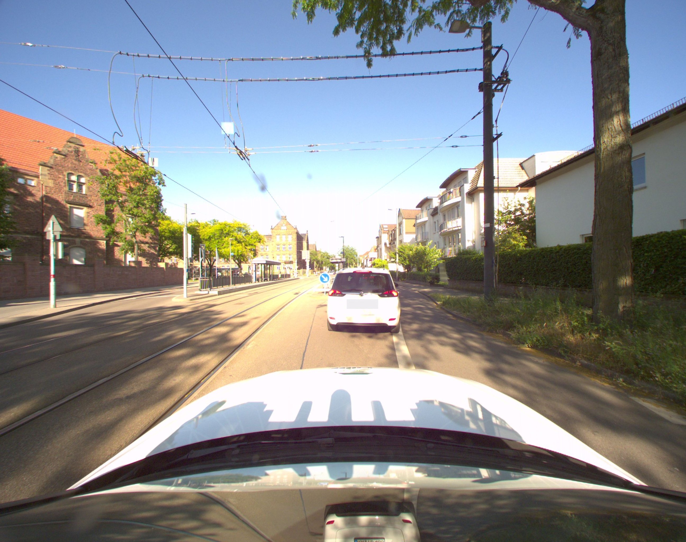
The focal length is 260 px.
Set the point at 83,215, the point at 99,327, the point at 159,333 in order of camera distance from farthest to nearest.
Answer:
the point at 83,215 > the point at 99,327 > the point at 159,333

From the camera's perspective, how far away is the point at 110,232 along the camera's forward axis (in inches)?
1202

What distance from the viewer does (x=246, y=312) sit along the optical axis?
967 centimetres

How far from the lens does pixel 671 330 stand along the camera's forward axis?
12.2 feet

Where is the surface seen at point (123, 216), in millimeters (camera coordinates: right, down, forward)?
(-30670, -7145, 35105)

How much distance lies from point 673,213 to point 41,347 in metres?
20.3

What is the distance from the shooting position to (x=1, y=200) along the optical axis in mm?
15111

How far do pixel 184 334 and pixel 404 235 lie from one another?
4638cm

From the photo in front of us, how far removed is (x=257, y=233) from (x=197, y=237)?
1157 centimetres

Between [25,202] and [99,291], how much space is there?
61.8 ft

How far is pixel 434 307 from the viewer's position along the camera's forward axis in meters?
11.0

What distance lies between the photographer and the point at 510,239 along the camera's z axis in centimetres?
1696

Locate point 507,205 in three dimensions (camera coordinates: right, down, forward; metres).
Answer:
(12.48, -4.92, 20.05)

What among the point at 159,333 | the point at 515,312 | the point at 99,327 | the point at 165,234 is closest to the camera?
the point at 515,312

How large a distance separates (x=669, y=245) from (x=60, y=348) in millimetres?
14246

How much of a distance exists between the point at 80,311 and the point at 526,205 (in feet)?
91.4

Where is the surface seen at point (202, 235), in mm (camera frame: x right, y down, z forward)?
(-29593, -6898, 52104)

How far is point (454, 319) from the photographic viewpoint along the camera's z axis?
8.41 metres

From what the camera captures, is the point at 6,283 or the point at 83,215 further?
the point at 83,215

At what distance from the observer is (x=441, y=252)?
28765 millimetres

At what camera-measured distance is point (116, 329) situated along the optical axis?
7359 millimetres

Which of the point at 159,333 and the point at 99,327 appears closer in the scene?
the point at 159,333

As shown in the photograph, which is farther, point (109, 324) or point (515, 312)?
point (109, 324)
